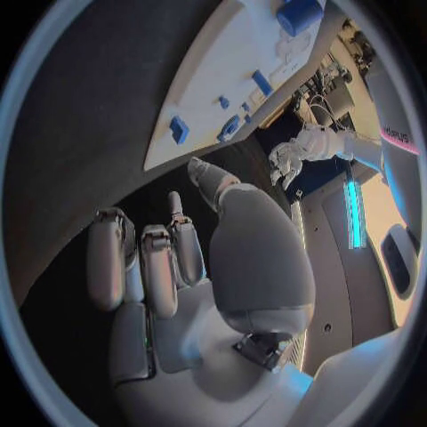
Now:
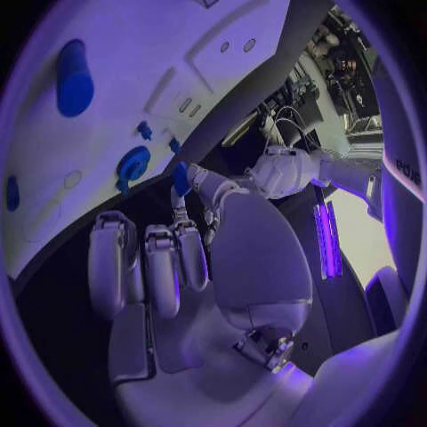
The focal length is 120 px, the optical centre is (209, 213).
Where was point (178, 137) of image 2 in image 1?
[249, 114]
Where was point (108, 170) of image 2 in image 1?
[221, 123]
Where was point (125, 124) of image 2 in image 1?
[241, 101]
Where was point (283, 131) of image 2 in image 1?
[317, 115]
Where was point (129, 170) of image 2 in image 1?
[230, 127]
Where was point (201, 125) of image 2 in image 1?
[260, 108]
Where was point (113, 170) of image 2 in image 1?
[222, 124]
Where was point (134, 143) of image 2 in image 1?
[236, 112]
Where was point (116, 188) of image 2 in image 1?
[214, 138]
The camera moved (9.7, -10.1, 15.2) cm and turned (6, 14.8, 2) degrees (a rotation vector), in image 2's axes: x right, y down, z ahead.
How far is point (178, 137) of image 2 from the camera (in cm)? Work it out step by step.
Match in image 1: (249, 114)
Lens distortion: too large to triangulate
Depth: about 23.3 cm
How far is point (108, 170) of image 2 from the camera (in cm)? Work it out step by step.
Match in image 1: (221, 123)
Lens distortion: too large to triangulate
Depth: about 12.9 cm
